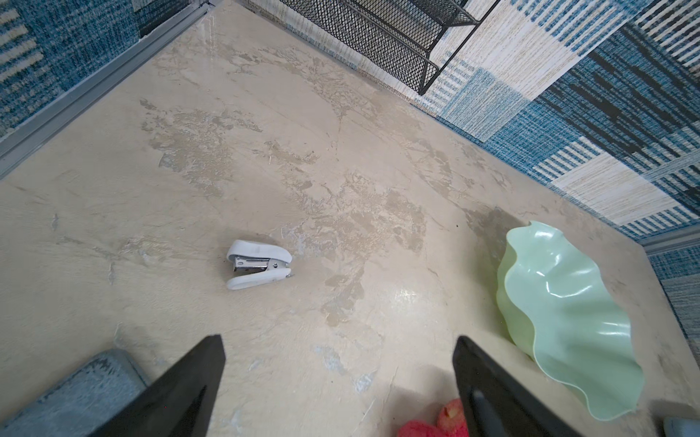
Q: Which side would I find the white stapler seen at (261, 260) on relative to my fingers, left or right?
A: Left.
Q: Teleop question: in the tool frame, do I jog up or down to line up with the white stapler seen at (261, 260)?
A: Down.
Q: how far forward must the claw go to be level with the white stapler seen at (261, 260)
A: About 132 mm.
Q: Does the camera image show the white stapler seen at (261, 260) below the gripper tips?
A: No.
